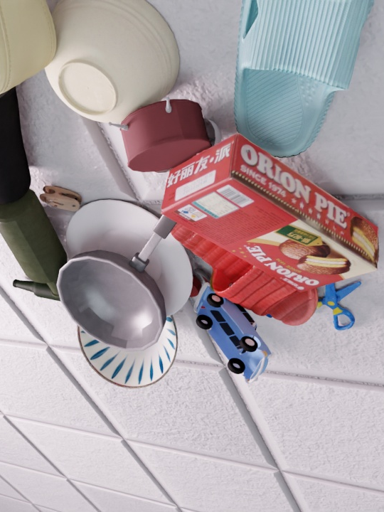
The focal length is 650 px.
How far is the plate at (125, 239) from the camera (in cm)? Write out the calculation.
Opposite edges: (70, 219), (191, 291)
Actual span across the line of sight ≈ 20.8 cm
Span in pixels = √((191 − 70)² + (291 − 219)²) = 141 px
Depth = focal length × actual span / span in pixels = 650 × 20.8 / 141 = 95.9 cm
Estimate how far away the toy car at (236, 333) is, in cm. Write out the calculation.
Opposite edges: (201, 288), (261, 374)
Actual span across the line of sight ≈ 14.3 cm
Span in pixels = √((261 − 201)² + (374 − 288)²) = 105 px
Depth = focal length × actual span / span in pixels = 650 × 14.3 / 105 = 88.5 cm
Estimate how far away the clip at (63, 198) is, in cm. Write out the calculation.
Opposite edges: (40, 194), (80, 207)
Actual span across the line of sight ≈ 6.1 cm
Span in pixels = √((80 − 40)² + (207 − 194)²) = 42 px
Depth = focal length × actual span / span in pixels = 650 × 6.1 / 42 = 94.4 cm
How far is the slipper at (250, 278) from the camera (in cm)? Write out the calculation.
Opposite edges: (172, 233), (317, 303)
Actual span across the line of sight ≈ 21.2 cm
Span in pixels = √((317 − 172)² + (303 − 233)²) = 161 px
Depth = focal length × actual span / span in pixels = 650 × 21.2 / 161 = 85.6 cm
